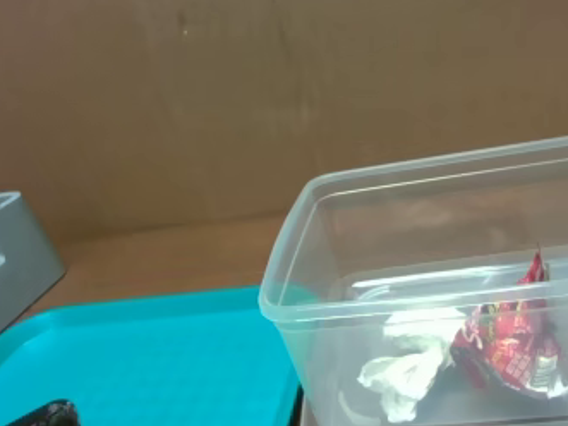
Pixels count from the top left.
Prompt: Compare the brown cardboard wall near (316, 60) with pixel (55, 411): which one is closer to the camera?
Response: pixel (55, 411)

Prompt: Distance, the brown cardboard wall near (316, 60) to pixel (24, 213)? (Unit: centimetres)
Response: 34.4 cm

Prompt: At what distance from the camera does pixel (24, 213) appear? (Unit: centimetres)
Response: 61.5 cm

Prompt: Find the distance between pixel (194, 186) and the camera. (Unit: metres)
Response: 0.681 m

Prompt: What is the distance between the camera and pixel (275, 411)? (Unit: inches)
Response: 14.4 in

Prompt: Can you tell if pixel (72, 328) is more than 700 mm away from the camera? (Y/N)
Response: N

